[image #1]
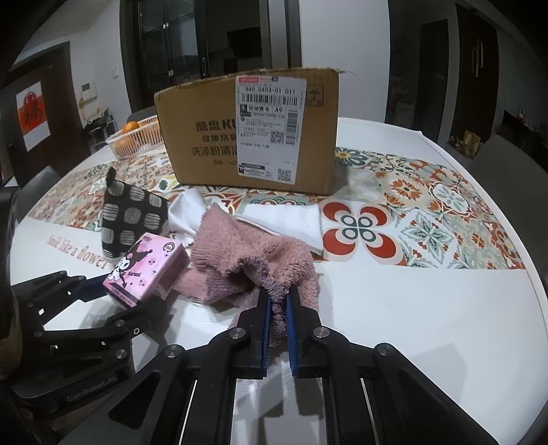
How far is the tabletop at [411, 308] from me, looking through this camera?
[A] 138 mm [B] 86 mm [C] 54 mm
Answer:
A
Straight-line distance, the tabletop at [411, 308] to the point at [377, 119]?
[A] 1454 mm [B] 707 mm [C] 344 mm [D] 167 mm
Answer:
A
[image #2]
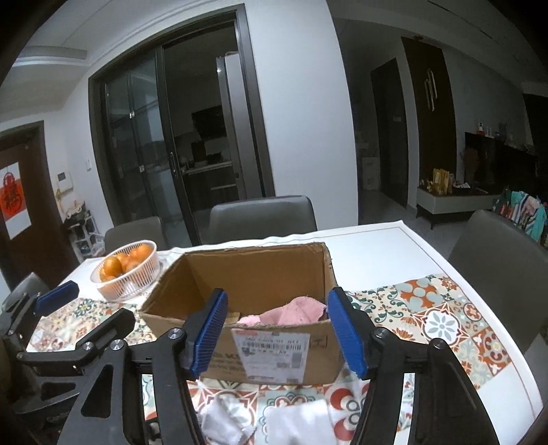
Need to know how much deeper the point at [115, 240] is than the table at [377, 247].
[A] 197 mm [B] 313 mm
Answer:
A
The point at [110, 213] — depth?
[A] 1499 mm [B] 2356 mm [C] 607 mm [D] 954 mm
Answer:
A
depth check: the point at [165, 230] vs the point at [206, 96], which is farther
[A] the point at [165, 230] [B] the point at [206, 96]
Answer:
B
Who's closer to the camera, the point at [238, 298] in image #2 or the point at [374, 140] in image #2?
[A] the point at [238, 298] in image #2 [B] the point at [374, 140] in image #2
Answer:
A
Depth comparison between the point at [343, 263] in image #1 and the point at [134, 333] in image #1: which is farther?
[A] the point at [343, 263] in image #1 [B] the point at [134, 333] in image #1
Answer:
A
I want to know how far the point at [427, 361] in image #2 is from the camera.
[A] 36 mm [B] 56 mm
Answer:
B
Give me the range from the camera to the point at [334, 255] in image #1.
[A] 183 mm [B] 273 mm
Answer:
A
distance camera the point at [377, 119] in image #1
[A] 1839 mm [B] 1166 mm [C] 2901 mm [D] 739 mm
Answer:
B
